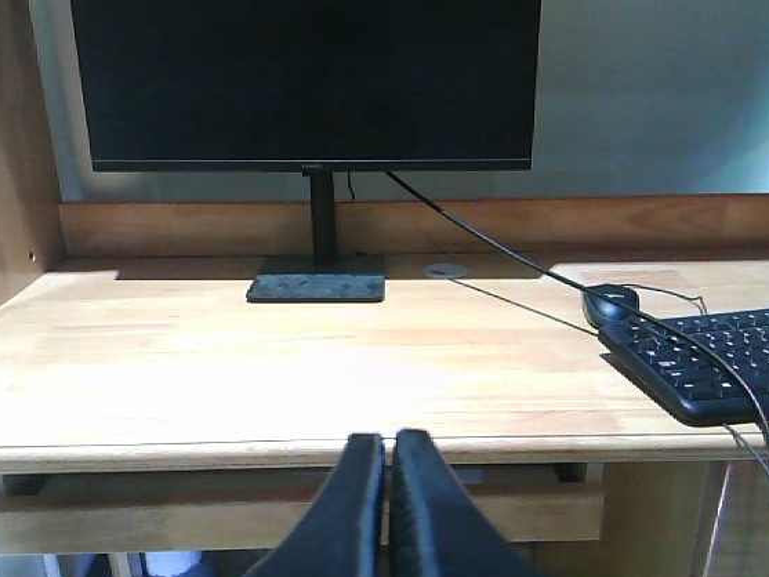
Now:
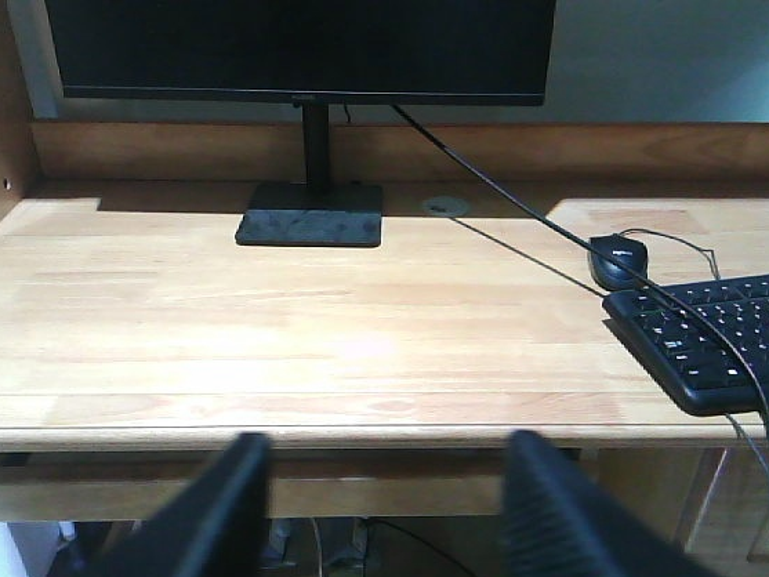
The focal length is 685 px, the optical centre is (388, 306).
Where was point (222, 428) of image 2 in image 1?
[232, 444]
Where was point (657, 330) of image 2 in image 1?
[651, 353]
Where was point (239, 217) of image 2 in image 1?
[250, 281]
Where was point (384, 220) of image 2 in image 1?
[387, 282]
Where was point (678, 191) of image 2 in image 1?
[666, 256]
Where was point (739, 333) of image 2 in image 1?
[730, 354]
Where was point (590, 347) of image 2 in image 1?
[588, 375]
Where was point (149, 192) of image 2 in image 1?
[166, 265]
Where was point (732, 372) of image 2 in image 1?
[726, 385]
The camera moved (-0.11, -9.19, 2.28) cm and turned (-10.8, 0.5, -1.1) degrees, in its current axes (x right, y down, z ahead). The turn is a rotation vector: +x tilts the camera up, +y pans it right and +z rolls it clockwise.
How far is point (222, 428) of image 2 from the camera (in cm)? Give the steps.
Match in image 1: (232, 444)
Lens distortion: small
With the camera's turn undone = (232, 444) rotated by (10.8, -0.5, 1.1) degrees = (227, 310)
Shift in y = 310 - 428 = -118 px
Pixels from centre = 310 - 306 = 4 px
Depth = (focal length * move down - pixels from centre * move ahead) / shift = (685 * (-9.19) - 4 * 2.28) / (-118) = (-6295.15 - 9.12) / (-118) = -6304.27 / (-118) = 53.4 cm
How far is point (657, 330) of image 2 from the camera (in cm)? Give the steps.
Match in image 1: (651, 353)
Lens distortion: small
With the camera's turn undone = (651, 353) rotated by (10.8, -0.5, 1.1) degrees = (646, 228)
Shift in y = 228 - 330 = -102 px
Pixels from centre = 228 - 306 = -78 px
Depth = (focal length * move down - pixels from centre * move ahead) / shift = (685 * (-9.19) - (-78) * 2.28) / (-102) = (-6295.15 - (-177.84)) / (-102) = -6117.31 / (-102) = 60.0 cm
